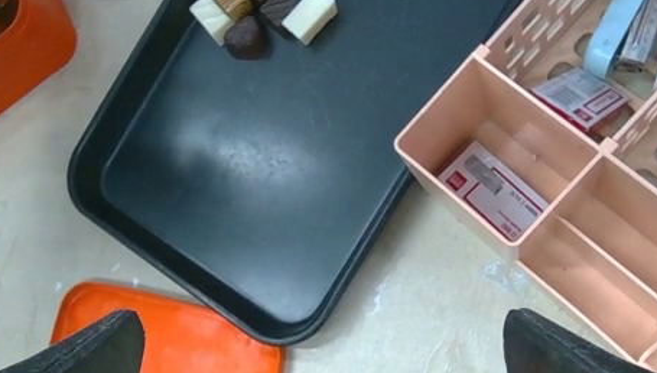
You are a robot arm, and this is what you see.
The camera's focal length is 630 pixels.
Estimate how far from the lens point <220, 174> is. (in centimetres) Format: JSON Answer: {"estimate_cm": 46}
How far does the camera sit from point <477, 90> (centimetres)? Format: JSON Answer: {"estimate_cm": 36}
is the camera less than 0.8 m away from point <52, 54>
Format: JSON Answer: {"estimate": true}
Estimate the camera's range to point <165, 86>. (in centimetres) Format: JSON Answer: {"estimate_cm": 50}
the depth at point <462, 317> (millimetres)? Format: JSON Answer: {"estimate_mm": 385}
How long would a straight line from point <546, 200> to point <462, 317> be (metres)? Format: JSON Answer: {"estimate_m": 0.09}
